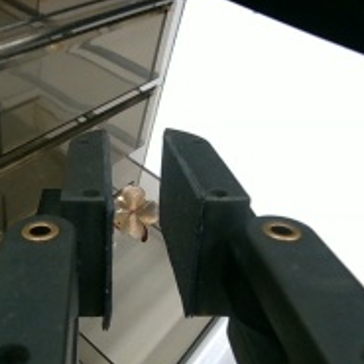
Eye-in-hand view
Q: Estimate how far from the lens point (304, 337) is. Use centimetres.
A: 5.9 centimetres
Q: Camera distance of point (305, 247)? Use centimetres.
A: 7.7 centimetres
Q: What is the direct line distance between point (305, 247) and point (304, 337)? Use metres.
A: 0.021 metres
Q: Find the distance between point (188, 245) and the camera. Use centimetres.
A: 9.0 centimetres
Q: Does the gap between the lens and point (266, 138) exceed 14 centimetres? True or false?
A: True
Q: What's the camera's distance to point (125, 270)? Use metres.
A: 0.187 metres
